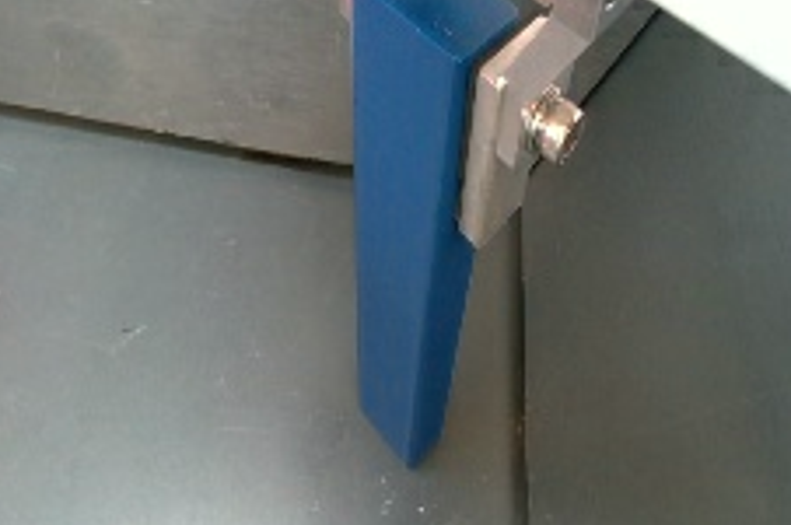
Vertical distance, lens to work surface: 21.2 centimetres
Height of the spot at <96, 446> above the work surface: 0.0 centimetres
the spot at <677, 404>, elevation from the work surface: 5.2 centimetres
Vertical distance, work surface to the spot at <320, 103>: 2.5 centimetres
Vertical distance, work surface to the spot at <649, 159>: 5.5 centimetres
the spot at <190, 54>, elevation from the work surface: 3.2 centimetres
